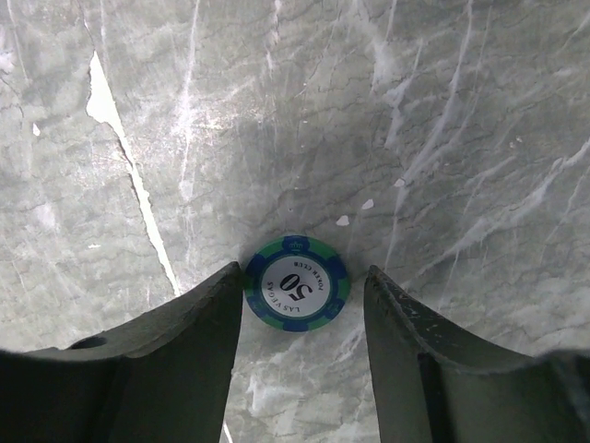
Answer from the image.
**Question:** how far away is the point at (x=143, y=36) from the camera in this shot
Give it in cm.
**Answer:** Somewhere near 12.9cm.

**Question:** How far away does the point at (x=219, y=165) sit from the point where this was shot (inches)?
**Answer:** The camera is 5.6in from the point at (x=219, y=165).

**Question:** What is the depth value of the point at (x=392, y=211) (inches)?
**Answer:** I'd estimate 5.6in.

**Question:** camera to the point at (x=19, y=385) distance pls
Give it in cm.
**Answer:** About 4.5cm.

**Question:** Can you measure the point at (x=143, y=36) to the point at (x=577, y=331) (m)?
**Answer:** My estimate is 0.194m.

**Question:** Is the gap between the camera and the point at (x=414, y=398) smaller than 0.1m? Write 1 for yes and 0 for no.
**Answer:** 1

